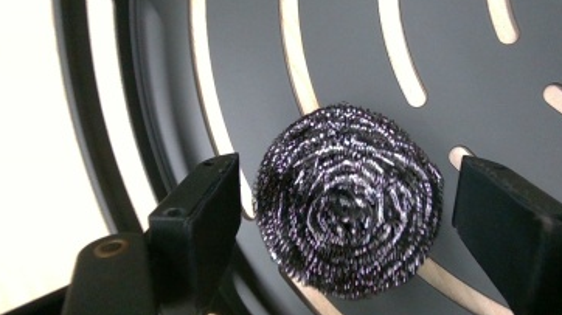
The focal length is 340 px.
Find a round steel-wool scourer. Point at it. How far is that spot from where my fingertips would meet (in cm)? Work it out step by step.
Where the fingertips would meet: pixel (341, 170), depth ≈ 11.2 cm
Round steel-wool scourer: pixel (348, 196), depth ≈ 9.8 cm
Ahead = object depth - fingertip depth = 9.8 - 11.2 = -1.4 cm
Right of the fingertips ≈ 0.1 cm
Down from the fingertips ≈ 0.7 cm
Distance = √(ahead² + right² + down²) = √((-1.4)² + 0.1² + 0.7²) = 1.6 cm
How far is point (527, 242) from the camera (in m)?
0.069
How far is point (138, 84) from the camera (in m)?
0.146
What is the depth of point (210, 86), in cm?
14.6
